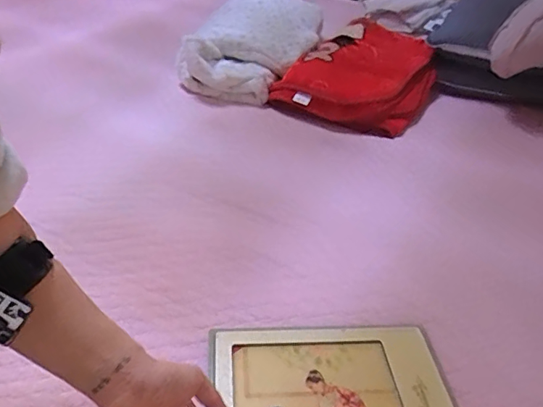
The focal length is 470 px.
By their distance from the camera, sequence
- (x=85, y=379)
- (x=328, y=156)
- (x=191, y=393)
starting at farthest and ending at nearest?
(x=328, y=156) → (x=191, y=393) → (x=85, y=379)

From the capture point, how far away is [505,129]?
1173 millimetres

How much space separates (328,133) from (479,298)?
0.517 meters

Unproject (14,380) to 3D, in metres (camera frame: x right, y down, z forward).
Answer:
(-0.309, 0.213, 0.570)

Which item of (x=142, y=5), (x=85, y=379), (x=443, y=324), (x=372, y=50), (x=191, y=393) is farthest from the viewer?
(x=142, y=5)

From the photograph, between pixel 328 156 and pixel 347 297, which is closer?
pixel 347 297

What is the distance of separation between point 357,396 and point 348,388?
15 mm

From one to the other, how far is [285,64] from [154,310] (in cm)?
73.1

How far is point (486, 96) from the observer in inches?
49.05

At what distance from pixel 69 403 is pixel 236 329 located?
0.702 feet

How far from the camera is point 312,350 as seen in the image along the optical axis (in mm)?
608

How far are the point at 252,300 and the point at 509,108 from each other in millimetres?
917

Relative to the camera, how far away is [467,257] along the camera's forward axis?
77.7 centimetres

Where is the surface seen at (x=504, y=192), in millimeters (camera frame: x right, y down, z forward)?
(583, -28, 1169)

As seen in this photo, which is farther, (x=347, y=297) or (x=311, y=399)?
(x=347, y=297)

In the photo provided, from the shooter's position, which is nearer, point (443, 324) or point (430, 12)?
point (443, 324)

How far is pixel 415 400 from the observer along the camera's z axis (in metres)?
0.555

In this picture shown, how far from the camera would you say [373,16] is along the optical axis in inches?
55.92

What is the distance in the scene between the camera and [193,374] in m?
0.449

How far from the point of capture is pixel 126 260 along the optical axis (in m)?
0.763

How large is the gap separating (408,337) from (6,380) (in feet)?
1.670

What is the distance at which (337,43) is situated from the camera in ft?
4.119

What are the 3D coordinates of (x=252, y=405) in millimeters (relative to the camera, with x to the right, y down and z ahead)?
(-22, 235, 545)
